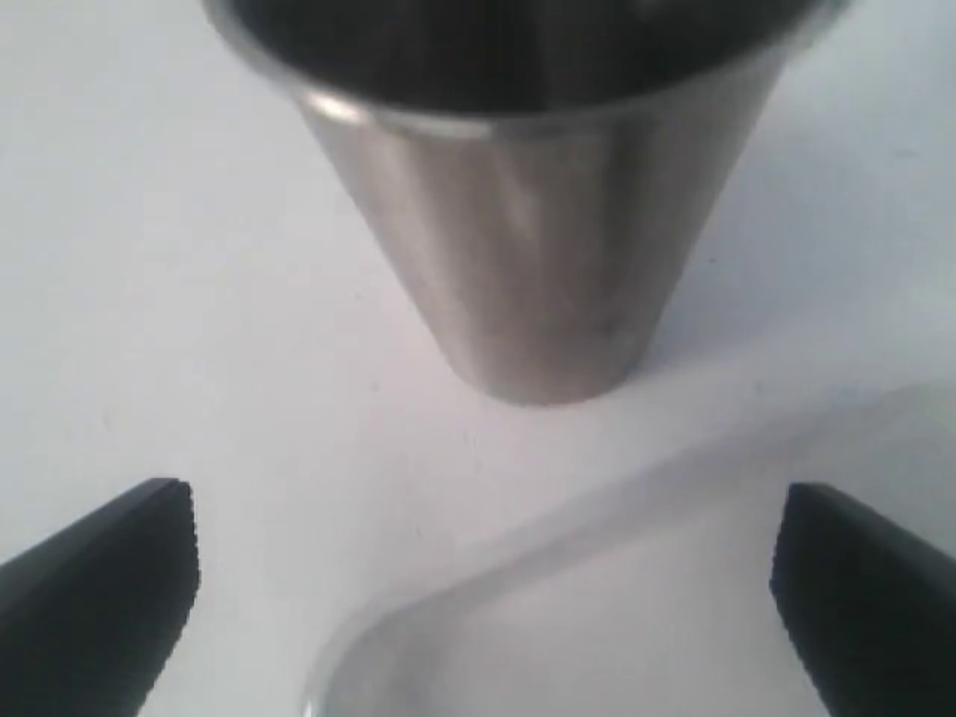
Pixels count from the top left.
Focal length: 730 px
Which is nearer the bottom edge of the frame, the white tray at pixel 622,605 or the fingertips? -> the white tray at pixel 622,605
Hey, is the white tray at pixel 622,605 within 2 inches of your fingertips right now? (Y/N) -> N
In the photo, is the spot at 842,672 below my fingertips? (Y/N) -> Y
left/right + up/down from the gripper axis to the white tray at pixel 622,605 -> right: 1.2 inches and down: 1.8 inches
